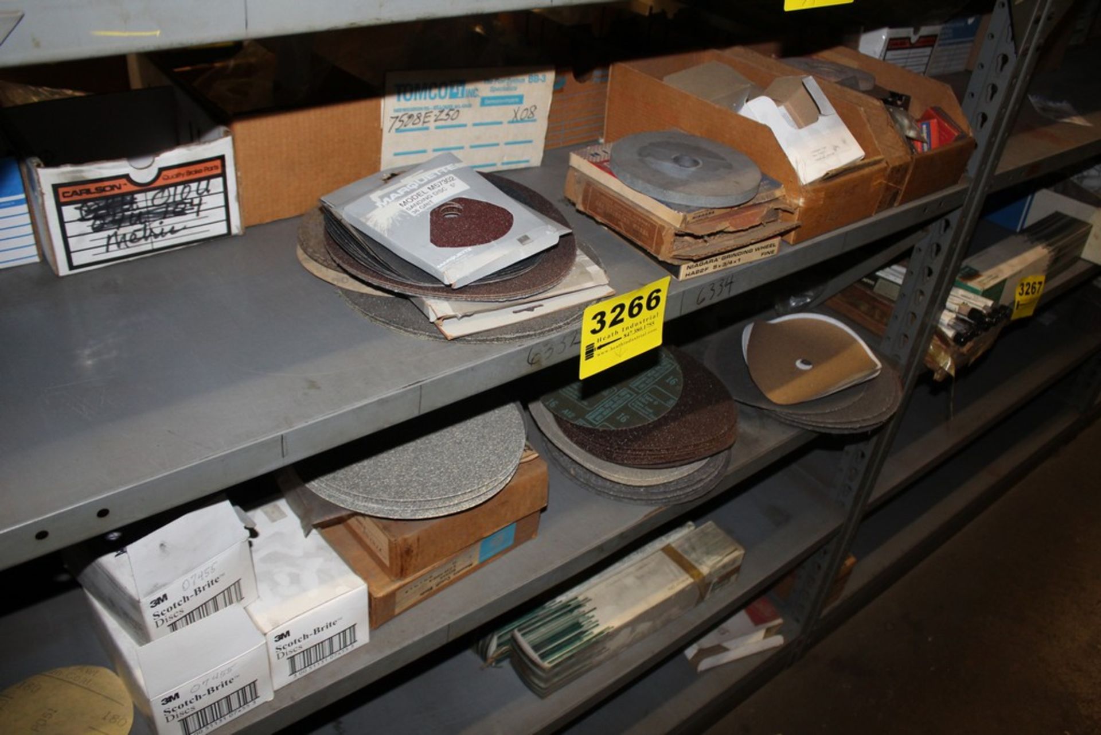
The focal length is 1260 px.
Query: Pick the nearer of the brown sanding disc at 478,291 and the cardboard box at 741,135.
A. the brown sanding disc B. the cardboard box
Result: A
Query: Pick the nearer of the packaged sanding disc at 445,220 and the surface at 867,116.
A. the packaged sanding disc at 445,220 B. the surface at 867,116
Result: A
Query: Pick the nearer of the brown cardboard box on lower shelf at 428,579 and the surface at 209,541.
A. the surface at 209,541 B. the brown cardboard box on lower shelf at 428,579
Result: A
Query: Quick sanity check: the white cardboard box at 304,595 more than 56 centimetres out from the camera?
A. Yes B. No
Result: A
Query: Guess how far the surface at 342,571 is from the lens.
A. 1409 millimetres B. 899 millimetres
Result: A
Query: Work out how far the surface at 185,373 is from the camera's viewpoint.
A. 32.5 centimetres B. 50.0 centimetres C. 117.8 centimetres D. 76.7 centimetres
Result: C
